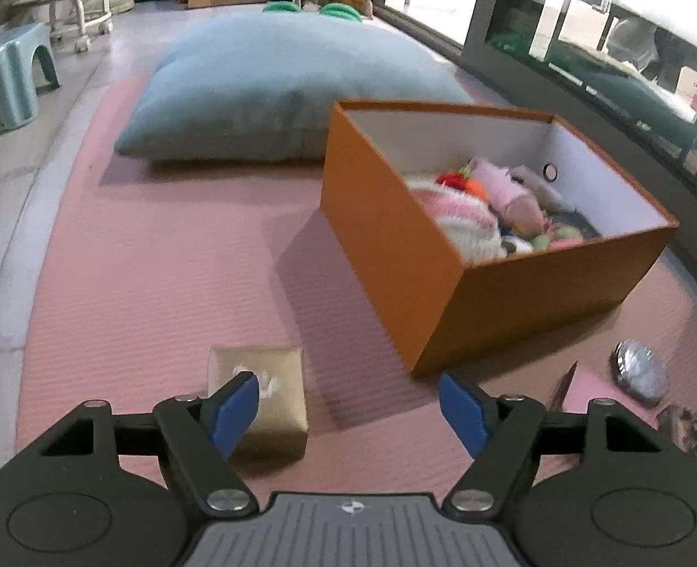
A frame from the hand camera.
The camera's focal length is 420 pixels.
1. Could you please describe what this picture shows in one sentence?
A two-fingered gripper with blue pads is over a pink mat that holds a small gold-coloured cube, an orange-brown box of assorted soft-looking items and a blue cushion.
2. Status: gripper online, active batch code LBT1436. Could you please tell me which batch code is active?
Batch code LBT1436.
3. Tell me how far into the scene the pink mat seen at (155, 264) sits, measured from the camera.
~13.1 inches
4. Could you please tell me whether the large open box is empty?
No, the box has several items in it.
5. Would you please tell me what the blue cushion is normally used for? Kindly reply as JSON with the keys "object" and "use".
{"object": "blue cushion", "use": "resting or leaning on for comfort"}
